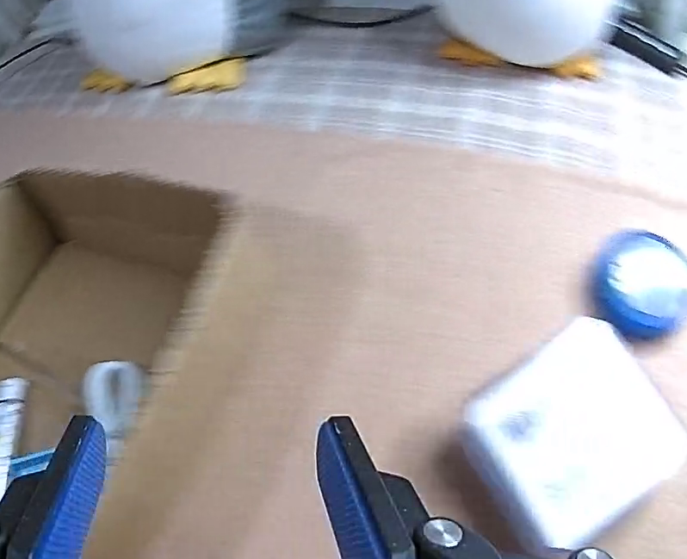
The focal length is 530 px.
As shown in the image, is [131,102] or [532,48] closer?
[532,48]

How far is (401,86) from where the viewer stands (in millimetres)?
330

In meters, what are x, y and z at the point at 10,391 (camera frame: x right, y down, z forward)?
(-0.173, 0.060, 0.236)

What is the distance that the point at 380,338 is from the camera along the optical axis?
0.237 m

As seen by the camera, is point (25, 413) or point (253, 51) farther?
point (253, 51)

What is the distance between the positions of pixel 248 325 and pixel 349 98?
0.583 feet

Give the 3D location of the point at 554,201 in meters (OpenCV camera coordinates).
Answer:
(0.111, -0.039, 0.259)

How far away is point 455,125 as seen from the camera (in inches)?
11.89

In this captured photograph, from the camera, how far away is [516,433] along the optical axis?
0.590ft

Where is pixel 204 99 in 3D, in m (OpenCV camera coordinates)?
(-0.097, -0.133, 0.364)

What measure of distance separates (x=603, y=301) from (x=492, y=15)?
17.5cm

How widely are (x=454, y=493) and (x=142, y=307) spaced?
0.583ft

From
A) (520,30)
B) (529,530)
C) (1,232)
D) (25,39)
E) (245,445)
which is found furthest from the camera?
(25,39)

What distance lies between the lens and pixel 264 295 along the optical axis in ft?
0.788

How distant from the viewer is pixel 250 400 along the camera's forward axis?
229 mm

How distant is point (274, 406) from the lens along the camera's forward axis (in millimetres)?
226

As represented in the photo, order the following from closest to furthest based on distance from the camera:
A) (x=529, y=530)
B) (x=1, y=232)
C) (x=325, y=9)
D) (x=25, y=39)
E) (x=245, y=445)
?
(x=529, y=530), (x=245, y=445), (x=1, y=232), (x=325, y=9), (x=25, y=39)

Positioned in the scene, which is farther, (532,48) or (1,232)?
(532,48)

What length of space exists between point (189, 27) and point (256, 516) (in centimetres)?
31.5

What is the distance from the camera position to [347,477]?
0.090m

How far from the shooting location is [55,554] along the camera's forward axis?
6.6 cm

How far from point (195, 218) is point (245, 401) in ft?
0.280

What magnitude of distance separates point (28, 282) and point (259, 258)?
0.165 metres
